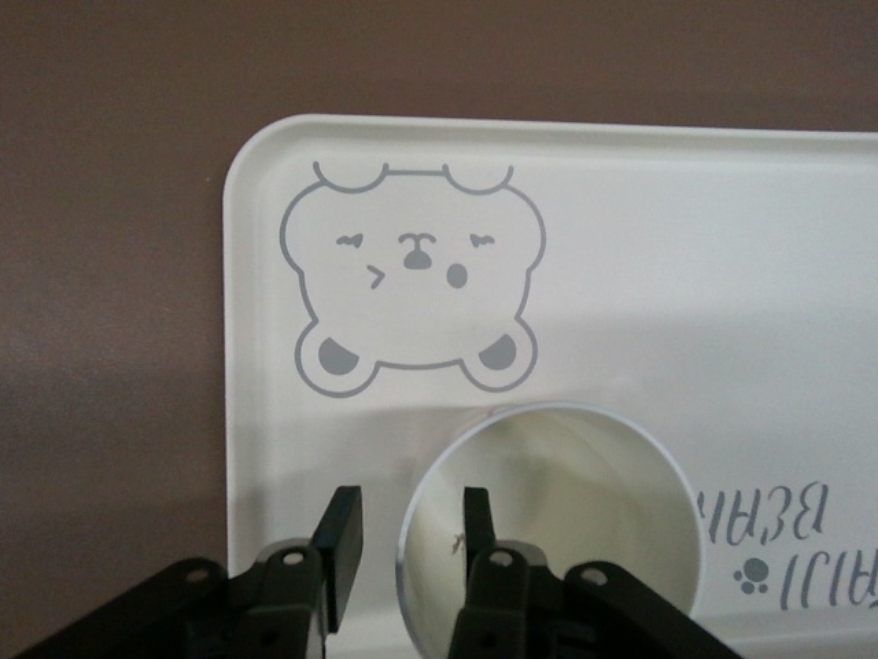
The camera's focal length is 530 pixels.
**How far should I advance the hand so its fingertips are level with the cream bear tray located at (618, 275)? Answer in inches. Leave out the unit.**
2.5

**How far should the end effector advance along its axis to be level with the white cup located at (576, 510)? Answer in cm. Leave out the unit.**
3.5

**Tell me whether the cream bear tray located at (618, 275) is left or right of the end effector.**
right

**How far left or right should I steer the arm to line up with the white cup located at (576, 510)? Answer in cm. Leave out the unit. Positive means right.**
6.0

